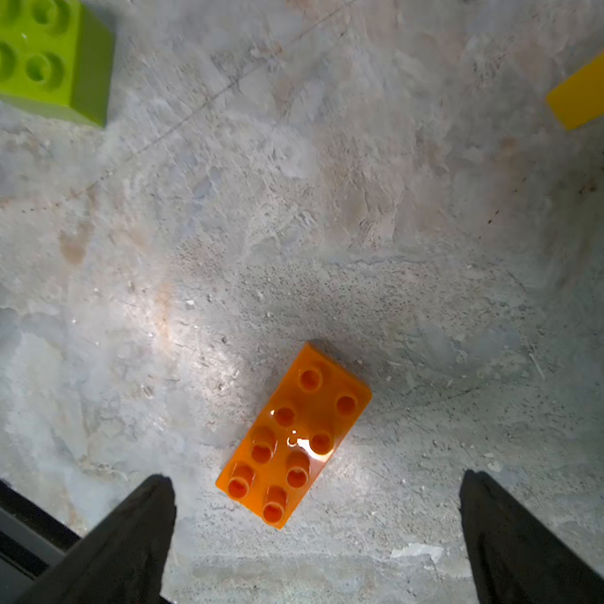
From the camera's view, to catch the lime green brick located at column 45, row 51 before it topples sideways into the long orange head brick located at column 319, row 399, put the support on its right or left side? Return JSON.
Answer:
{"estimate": "right"}
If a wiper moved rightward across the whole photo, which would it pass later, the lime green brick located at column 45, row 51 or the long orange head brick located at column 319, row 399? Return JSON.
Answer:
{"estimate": "the long orange head brick"}
